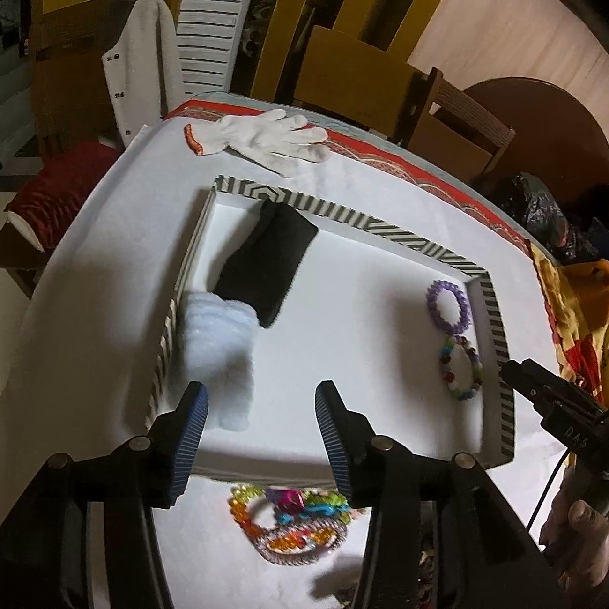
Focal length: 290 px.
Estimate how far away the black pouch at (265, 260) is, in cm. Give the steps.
True size ≈ 4.6 cm
Endpoints: (238, 247), (294, 275)
Apparent size = √((294 − 238)² + (275 − 247)²) = 63 px
Distance = focal length × true size / apparent size = 290 × 4.6 / 63 = 21.2 cm
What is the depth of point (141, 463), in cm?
6.7
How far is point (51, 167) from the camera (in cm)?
63.1
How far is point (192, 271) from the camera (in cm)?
21.1
